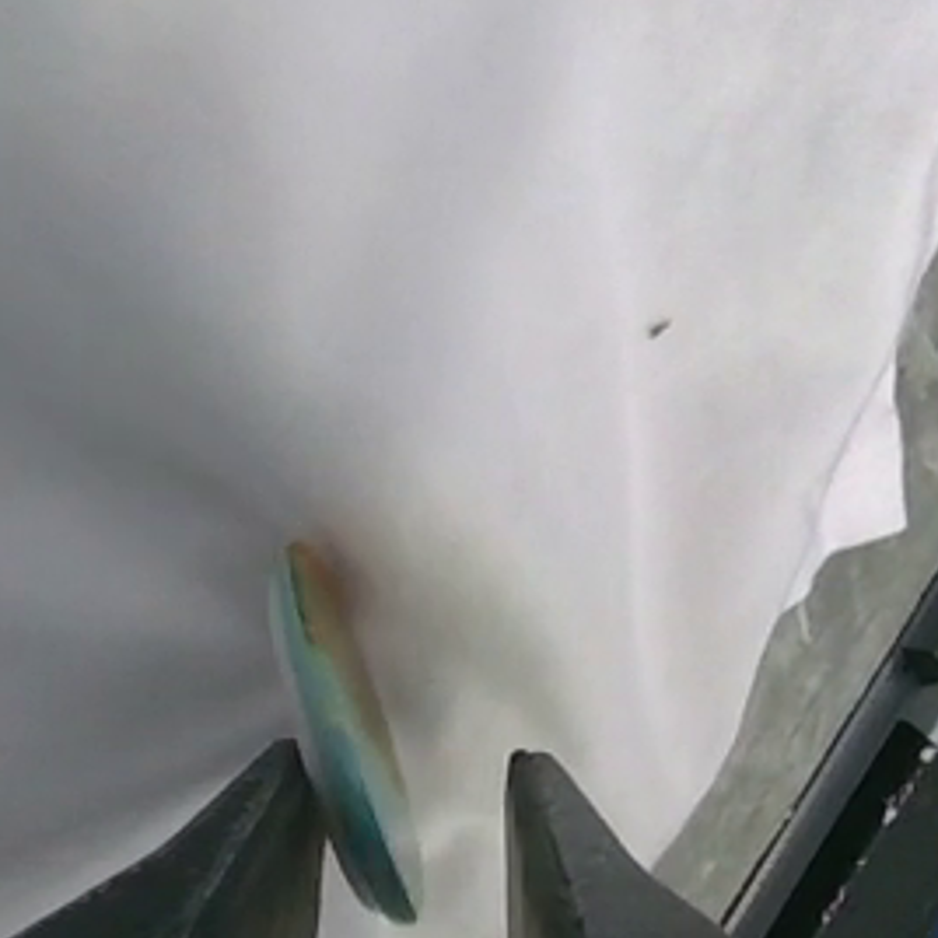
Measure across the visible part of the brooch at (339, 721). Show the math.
Actual size ≈ 4.4 cm
Edge pixels: (285, 550), (403, 923)
Size in the image = √((403 - 285)² + (923 - 550)²) = 391 px
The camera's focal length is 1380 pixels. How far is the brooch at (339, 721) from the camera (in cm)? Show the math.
Depth = focal length × actual size / size in the image = 1380 × 4.4 / 391 = 15.5 cm
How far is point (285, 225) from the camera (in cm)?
14.3
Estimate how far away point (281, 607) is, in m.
0.155
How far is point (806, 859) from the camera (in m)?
0.309
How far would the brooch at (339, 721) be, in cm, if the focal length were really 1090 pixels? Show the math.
Depth = focal length × actual size / size in the image = 1090 × 4.4 / 391 = 12.3 cm
